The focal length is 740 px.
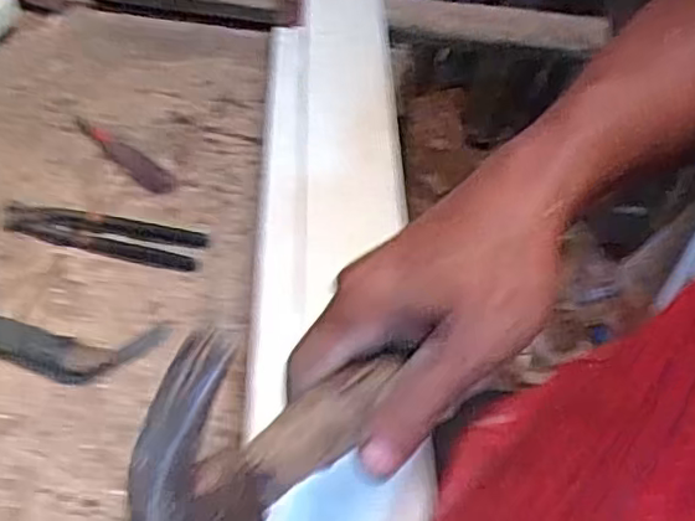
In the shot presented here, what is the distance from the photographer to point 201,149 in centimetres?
85.0

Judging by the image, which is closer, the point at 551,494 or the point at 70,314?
the point at 551,494

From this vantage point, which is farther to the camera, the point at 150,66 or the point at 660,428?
the point at 150,66

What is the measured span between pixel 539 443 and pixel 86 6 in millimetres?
995

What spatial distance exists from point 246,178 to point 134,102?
198 mm

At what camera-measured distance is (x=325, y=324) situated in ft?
1.00

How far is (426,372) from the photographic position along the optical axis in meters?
0.29

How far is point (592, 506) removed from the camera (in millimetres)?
249

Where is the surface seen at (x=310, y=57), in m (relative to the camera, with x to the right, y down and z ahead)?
(-0.042, -0.233, 0.851)

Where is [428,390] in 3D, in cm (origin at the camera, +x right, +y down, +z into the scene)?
(3.1, 5.0, 28.7)

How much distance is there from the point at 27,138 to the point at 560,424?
0.78 meters

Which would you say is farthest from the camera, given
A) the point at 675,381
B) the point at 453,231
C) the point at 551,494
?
the point at 453,231

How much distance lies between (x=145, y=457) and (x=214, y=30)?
0.85 m

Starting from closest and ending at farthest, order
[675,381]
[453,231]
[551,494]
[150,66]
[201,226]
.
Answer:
[675,381] → [551,494] → [453,231] → [201,226] → [150,66]

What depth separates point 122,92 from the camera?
916mm

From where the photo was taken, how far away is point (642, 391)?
0.814ft

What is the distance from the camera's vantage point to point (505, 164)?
1.053 feet

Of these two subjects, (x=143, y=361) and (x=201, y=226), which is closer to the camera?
(x=143, y=361)

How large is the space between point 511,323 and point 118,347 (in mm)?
487

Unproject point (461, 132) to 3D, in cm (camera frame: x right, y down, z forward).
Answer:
(24.1, -27.3, 158.1)

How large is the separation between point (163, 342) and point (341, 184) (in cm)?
24.6

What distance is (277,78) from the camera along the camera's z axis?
0.80m

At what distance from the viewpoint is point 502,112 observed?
61.95 inches
